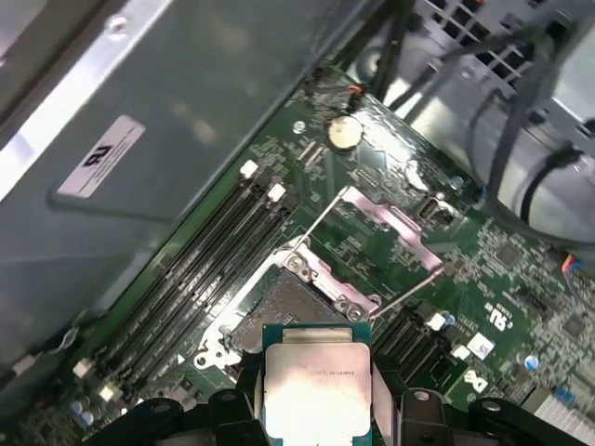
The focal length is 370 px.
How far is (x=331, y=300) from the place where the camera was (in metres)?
0.22

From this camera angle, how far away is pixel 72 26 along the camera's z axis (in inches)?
2.97

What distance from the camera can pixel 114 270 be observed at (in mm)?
200

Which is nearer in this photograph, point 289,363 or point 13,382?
point 289,363

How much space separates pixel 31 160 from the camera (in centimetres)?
7.6

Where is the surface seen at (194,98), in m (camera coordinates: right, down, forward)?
(-0.038, -0.049, 0.138)

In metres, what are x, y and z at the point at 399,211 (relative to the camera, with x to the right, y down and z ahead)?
(0.063, -0.010, 0.224)

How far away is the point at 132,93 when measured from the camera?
106 mm

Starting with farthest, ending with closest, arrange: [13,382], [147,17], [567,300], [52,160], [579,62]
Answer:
1. [567,300]
2. [13,382]
3. [579,62]
4. [52,160]
5. [147,17]

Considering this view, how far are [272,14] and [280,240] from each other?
12.2cm

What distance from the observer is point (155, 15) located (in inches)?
3.03

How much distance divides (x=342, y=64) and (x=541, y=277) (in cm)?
18.4

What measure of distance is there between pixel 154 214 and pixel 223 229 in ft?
0.15

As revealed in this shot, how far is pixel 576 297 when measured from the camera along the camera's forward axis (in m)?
0.22

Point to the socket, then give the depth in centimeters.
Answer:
[279, 311], 22.1 centimeters

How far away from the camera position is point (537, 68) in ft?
0.50

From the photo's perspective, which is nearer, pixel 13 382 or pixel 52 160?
pixel 52 160

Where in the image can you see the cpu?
(317, 386)
